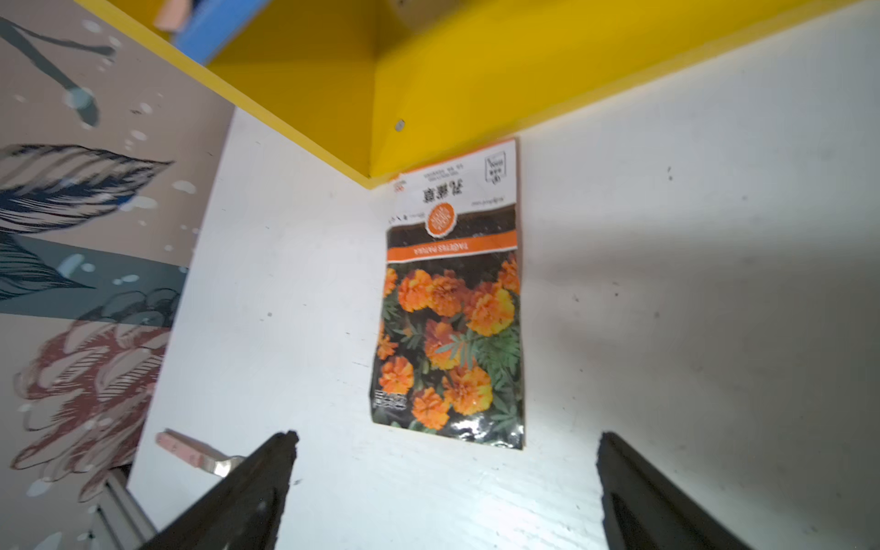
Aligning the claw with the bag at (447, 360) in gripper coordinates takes 0.1 inches to the right and 1.7 inches down.
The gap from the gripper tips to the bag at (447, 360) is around 3.8 inches.
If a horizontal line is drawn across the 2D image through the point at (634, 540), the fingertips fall above it.
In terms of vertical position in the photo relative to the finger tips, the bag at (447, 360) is further up.
